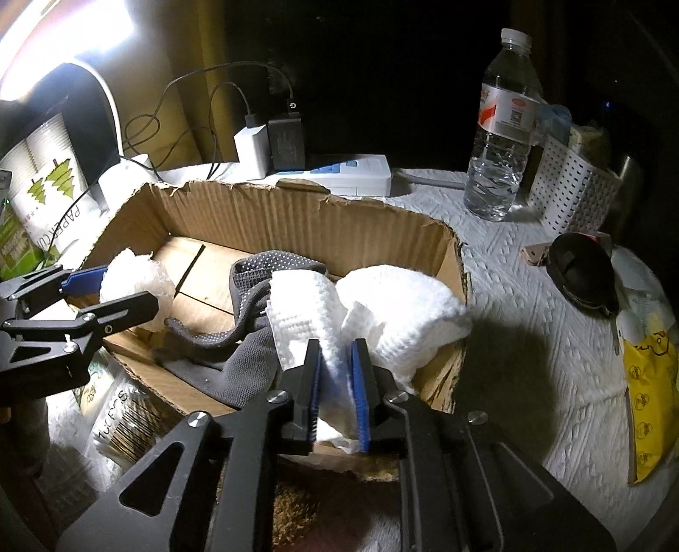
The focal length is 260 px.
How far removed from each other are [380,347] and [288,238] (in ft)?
0.366

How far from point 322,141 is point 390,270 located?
34.4 cm

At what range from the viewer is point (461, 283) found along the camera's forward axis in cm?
11.5

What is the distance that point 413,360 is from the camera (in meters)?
0.108

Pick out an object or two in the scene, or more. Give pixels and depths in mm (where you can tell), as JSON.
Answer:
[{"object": "grey dotted glove", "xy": [237, 339], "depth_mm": 148}, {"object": "water bottle", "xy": [500, 127]}, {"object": "white perforated basket", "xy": [573, 186]}, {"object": "black pouch", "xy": [581, 271]}, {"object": "white waffle cloth", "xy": [382, 309], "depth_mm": 120}, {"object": "open cardboard box", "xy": [237, 212], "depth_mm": 188}]

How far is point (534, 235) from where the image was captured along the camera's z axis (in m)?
0.249

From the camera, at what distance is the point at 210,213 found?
197 mm

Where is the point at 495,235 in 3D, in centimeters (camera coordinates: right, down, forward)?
(17.6, -4.6, 24.7)

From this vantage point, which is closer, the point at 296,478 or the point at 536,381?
the point at 296,478

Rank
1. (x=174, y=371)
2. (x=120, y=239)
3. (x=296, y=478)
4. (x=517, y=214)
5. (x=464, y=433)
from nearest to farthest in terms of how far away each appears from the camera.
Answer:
(x=464, y=433)
(x=296, y=478)
(x=174, y=371)
(x=120, y=239)
(x=517, y=214)

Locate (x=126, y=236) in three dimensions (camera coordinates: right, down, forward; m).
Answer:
(-0.193, -0.037, 0.180)

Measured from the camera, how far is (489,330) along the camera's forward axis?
174 millimetres

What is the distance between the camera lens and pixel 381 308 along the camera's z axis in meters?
0.120

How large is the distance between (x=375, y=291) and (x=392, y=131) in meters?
0.350

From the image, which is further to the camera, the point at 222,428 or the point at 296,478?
the point at 296,478

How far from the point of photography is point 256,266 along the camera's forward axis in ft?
0.589

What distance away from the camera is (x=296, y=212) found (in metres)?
0.172

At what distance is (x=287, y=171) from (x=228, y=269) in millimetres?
143
